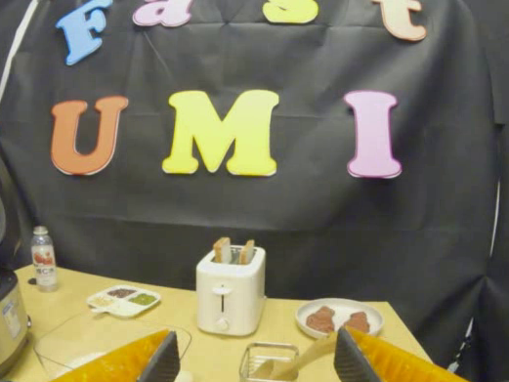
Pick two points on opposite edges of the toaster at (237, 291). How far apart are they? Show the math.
Real span ≈ 13.3 cm
Endpoints: (196, 291), (264, 291)
Span in the image = 264 - 196 = 68 px
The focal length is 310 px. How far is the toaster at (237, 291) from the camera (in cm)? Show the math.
Depth = focal length · real span / span in the image = 310 · 13.3 / 68 = 60.6 cm
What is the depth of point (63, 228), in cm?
92.1
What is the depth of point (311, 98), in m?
0.87
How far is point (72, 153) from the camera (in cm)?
90.4
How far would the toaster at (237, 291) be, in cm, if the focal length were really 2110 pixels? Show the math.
Depth = focal length · real span / span in the image = 2110 · 13.3 / 68 = 412.7 cm
